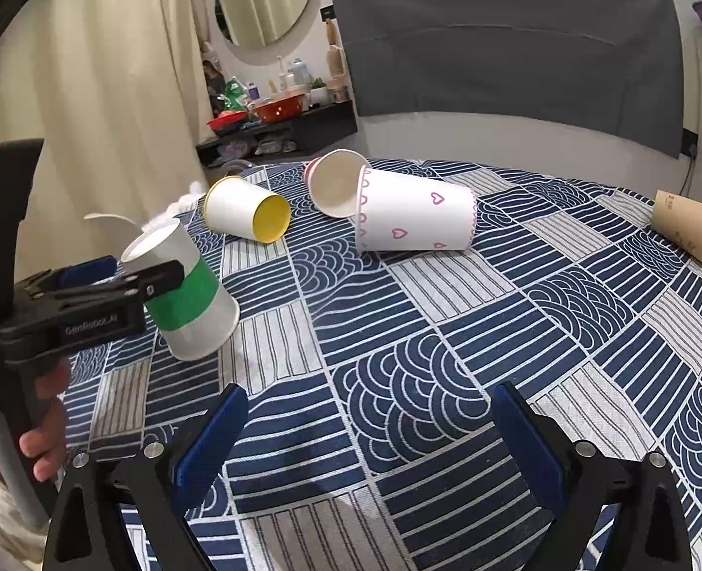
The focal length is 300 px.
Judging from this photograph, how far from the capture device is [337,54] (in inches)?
34.64

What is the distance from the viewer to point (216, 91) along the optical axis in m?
1.139

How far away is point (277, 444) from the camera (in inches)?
5.73

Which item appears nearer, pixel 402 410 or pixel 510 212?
pixel 402 410

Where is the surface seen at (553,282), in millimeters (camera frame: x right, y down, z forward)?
(157, -4, 196)

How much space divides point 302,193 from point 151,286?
1.029ft

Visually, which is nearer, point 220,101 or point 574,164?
point 574,164

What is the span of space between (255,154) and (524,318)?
114.1cm

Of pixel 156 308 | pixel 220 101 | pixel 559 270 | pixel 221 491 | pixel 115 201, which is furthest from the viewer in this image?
pixel 220 101

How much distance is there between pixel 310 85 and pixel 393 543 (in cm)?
127.7

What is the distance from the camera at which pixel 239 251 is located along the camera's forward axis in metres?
0.326

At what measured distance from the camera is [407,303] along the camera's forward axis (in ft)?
0.693

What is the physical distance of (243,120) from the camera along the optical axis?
1.084 meters

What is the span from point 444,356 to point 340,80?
44.41 inches

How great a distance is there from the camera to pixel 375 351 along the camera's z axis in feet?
0.603

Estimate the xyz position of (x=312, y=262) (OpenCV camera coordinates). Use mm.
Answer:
(-35, -21, 274)

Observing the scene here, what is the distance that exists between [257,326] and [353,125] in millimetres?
1052

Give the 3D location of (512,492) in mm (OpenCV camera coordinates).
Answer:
(74, 95, 100)

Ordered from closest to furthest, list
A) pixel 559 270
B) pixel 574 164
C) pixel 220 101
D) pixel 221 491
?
pixel 221 491 → pixel 559 270 → pixel 574 164 → pixel 220 101

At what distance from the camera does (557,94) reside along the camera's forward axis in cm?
60.3

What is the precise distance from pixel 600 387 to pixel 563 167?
3.021ft

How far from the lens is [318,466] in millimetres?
133

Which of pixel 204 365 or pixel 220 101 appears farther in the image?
pixel 220 101
